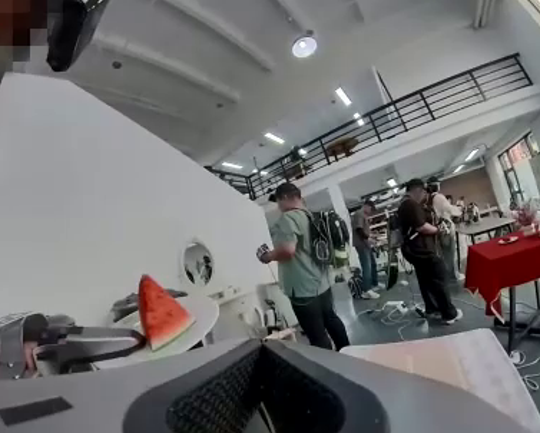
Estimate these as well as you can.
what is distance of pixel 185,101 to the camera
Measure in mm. The depth of pixel 185,101 is 5489 millimetres.
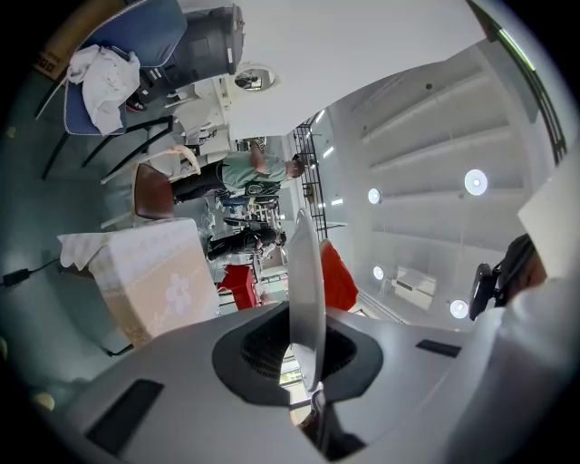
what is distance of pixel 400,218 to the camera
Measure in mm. The depth of pixel 400,218 is 4204 millimetres.
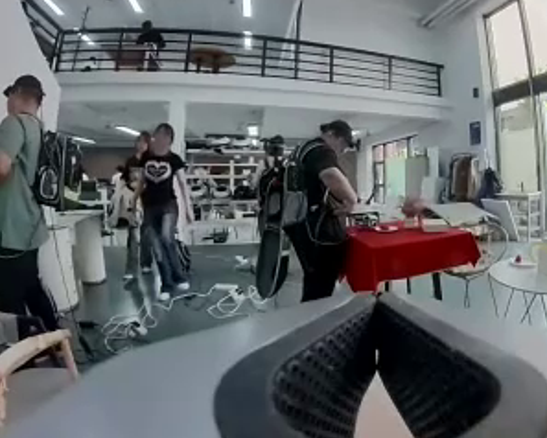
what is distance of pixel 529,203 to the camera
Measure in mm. The depth of pixel 529,203 is 2854 millimetres.
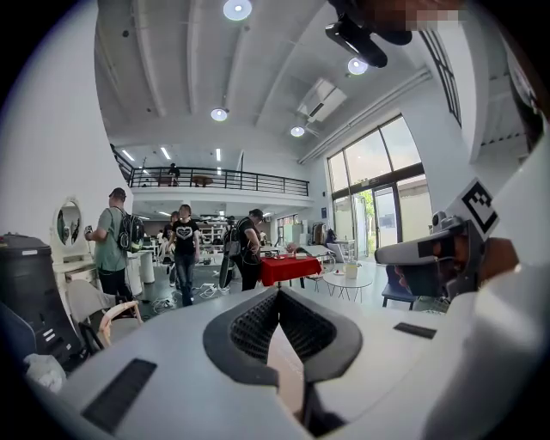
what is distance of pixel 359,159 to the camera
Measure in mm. The depth of pixel 359,159 is 3763 millimetres.
